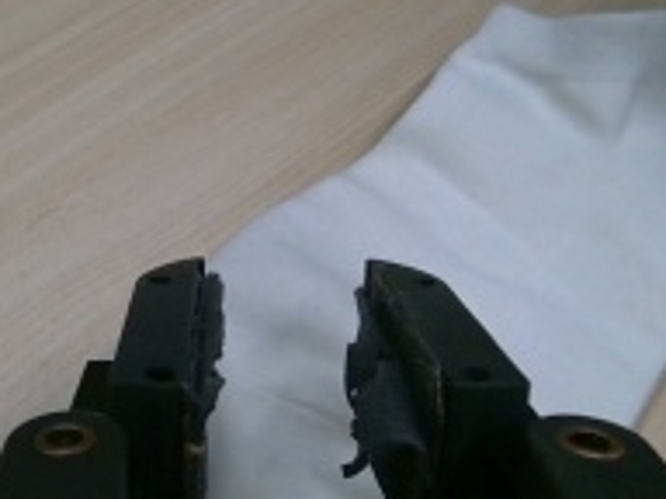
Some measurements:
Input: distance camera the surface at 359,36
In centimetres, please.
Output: 22.3 centimetres
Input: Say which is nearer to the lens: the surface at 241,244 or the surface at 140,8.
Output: The surface at 241,244
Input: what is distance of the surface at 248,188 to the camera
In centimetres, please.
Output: 18.0 centimetres
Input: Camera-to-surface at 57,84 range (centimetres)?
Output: 18.5 centimetres
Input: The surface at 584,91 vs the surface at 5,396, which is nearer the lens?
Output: The surface at 5,396
